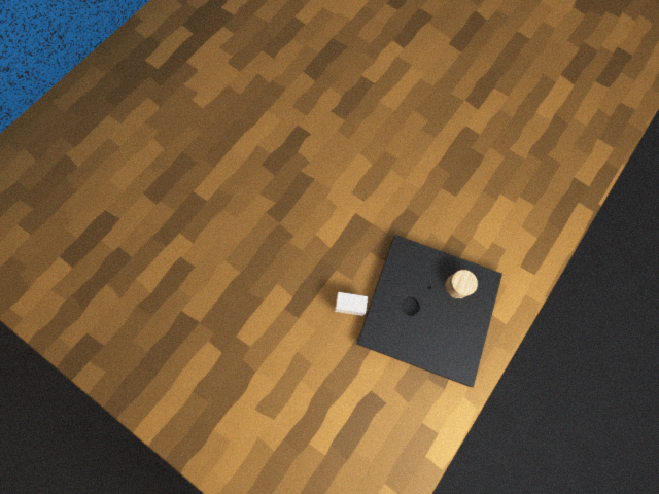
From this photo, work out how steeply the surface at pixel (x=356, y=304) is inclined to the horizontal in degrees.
About 0 degrees
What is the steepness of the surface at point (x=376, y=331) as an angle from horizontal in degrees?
About 0 degrees
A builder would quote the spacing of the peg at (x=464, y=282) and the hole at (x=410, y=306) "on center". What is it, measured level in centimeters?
About 9 centimeters
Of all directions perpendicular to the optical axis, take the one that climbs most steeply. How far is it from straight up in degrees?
About 74 degrees
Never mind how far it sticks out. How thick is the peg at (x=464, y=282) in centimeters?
About 4 centimeters
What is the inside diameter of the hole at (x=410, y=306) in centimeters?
About 3 centimeters
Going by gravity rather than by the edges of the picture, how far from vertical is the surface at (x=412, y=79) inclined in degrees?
About 90 degrees
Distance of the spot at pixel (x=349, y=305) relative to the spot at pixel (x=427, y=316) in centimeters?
About 13 centimeters
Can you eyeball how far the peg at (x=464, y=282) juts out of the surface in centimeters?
About 3 centimeters
